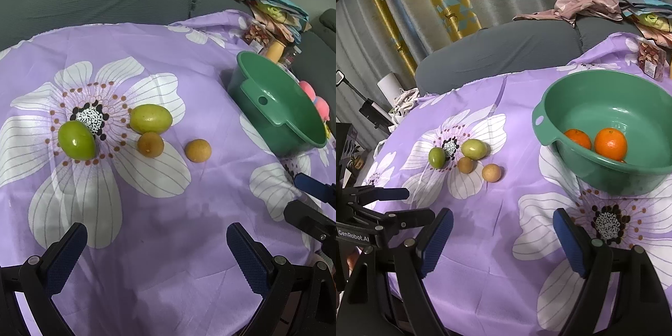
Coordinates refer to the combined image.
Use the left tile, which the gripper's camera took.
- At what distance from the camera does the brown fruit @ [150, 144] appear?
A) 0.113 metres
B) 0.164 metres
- B) 0.164 metres
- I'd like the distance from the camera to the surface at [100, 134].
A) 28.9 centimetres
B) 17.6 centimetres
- B) 17.6 centimetres
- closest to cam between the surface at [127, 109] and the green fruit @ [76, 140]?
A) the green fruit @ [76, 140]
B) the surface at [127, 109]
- A) the green fruit @ [76, 140]
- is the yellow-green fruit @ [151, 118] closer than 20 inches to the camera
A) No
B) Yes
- B) Yes
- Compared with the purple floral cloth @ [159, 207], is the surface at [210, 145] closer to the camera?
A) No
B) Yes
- A) No
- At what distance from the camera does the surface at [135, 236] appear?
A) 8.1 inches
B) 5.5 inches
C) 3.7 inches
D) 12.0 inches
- B) 5.5 inches
